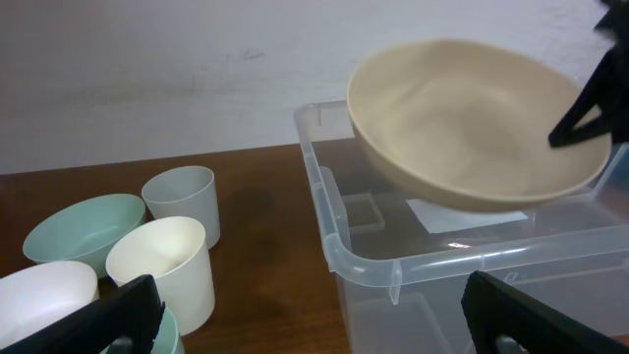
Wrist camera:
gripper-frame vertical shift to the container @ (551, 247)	3 centimetres down
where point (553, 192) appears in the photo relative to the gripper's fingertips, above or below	above
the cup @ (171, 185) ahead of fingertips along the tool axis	26 centimetres
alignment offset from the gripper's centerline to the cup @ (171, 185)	17 centimetres left; 10 centimetres down
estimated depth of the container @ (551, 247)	16 centimetres
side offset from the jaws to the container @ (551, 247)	12 centimetres right
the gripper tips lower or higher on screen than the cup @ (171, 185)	lower
